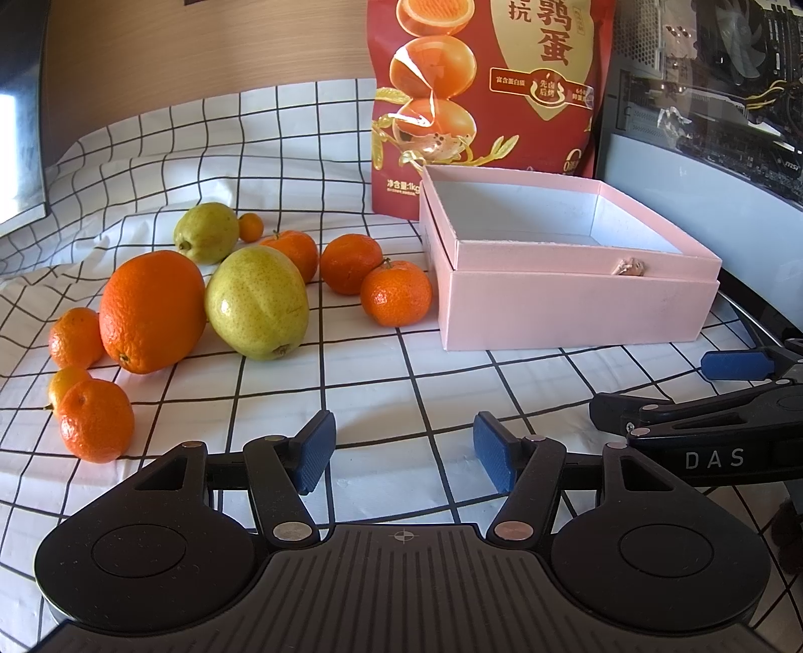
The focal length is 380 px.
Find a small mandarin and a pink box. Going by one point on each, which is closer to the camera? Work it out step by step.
Small mandarin: pixel (350, 257), depth ≈ 25.2 cm
Pink box: pixel (525, 252), depth ≈ 18.3 cm
Depths: 18.3 < 25.2
Answer: pink box
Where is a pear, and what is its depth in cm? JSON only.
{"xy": [257, 307], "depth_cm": 17.7}
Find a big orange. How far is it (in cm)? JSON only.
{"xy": [151, 302], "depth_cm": 16.6}
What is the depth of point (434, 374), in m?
0.200
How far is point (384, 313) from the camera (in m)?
0.221
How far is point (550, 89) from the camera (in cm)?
29.7
